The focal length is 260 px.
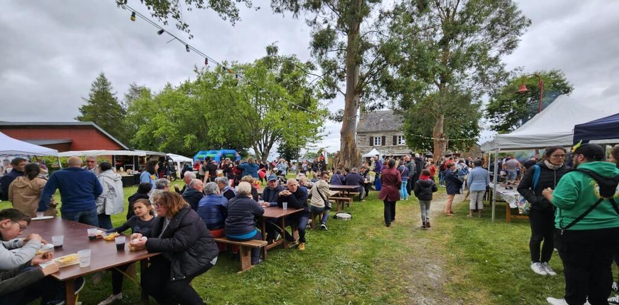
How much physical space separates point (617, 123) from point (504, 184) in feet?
14.7

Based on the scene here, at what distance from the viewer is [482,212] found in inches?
297

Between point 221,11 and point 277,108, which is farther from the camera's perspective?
point 277,108

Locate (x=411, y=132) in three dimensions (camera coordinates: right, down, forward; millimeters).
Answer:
(13256, -2542, 33375)

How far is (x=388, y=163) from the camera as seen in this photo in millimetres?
6117

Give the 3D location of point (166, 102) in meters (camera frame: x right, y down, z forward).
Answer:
(-16.68, -5.82, 30.09)

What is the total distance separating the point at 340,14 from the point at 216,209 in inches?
413

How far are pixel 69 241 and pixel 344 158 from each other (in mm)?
10151

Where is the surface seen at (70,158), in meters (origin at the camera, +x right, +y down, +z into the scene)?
(-3.68, 0.10, 3.97)

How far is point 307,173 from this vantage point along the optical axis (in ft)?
58.2

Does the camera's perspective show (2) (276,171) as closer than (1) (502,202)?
No

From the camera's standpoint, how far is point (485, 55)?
18.4 meters

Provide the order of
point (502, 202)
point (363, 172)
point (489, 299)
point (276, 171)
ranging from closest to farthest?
point (489, 299) → point (502, 202) → point (363, 172) → point (276, 171)

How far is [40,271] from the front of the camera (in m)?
1.94

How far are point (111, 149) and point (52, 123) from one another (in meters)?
4.02

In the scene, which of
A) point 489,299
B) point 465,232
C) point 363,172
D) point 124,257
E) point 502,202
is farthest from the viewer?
point 363,172

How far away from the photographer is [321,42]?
39.1 feet

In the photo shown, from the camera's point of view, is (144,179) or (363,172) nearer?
(144,179)

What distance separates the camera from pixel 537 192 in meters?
3.56

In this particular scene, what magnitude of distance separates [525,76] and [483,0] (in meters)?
8.34

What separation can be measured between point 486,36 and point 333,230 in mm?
21287

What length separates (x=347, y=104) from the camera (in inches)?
468

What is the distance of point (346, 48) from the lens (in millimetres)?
11906
